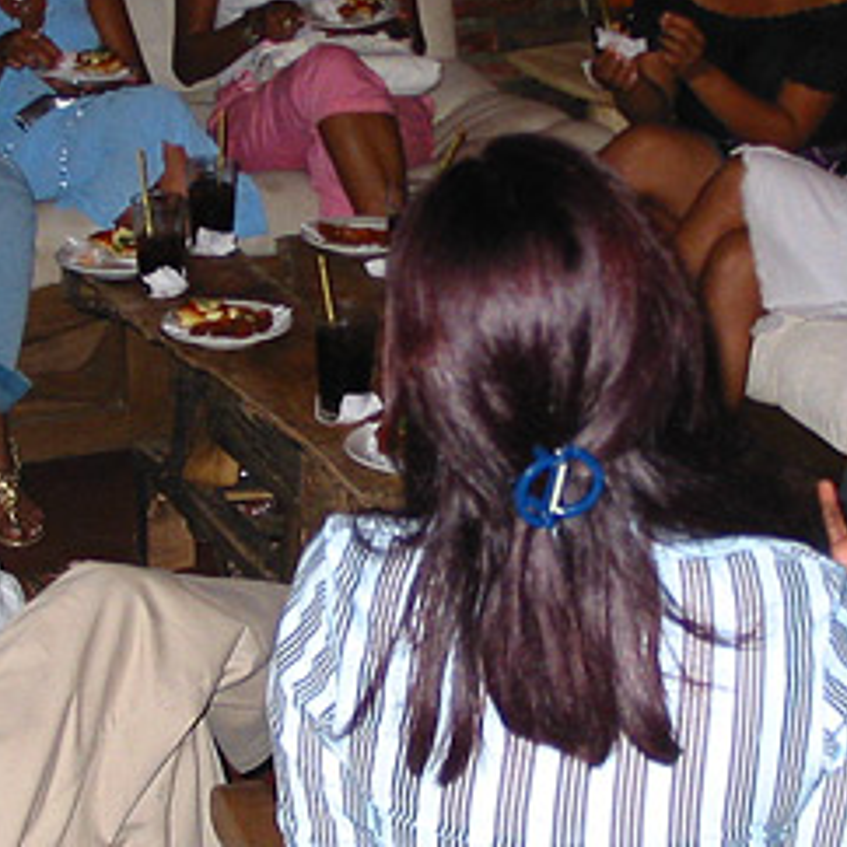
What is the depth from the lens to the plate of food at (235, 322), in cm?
308.8
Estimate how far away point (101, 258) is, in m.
3.361
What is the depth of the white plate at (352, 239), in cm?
337.1
